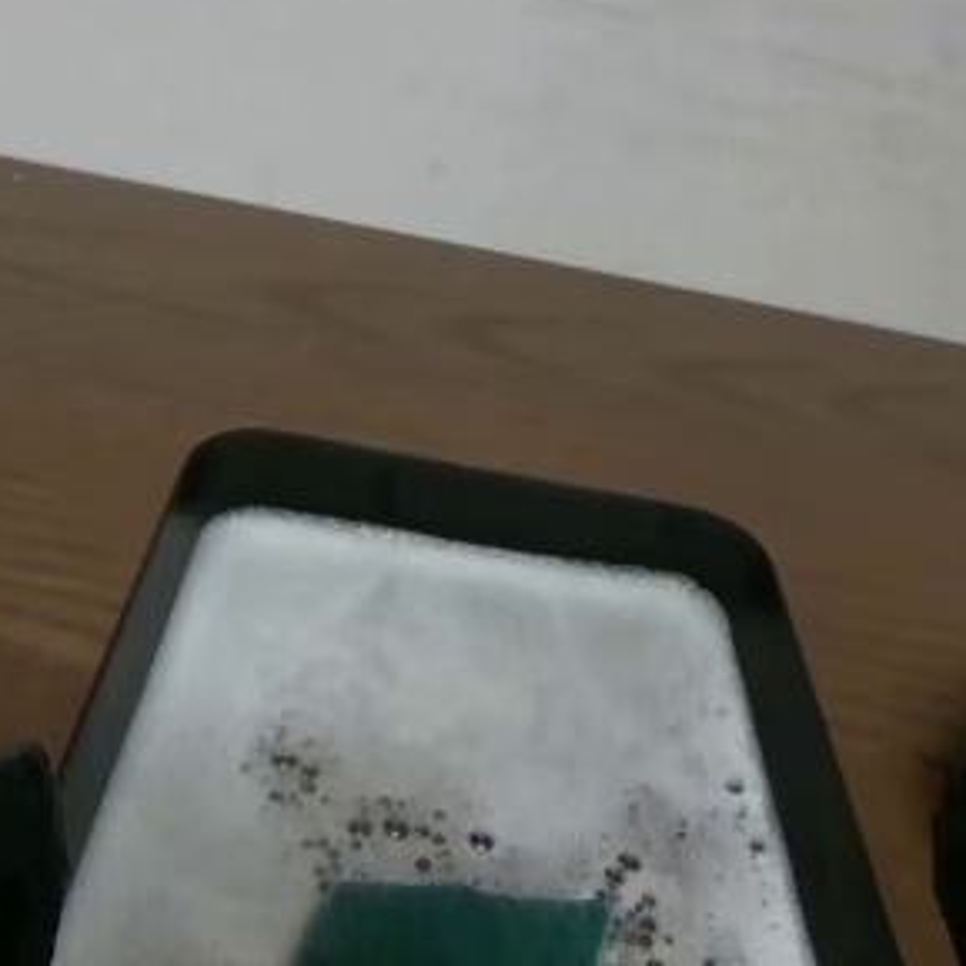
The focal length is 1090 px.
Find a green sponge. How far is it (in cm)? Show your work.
Pixel: (416, 950)
Edges: (302, 950), (599, 950)
Span in pixels = 599 - 302 = 297 px
Real span ≈ 6.4 cm
Distance from the camera = focal length × real span / span in pixels = 1090 × 6.4 / 297 = 23.5 cm
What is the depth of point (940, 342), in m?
0.648
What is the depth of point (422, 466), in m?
0.346
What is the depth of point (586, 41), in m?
0.543
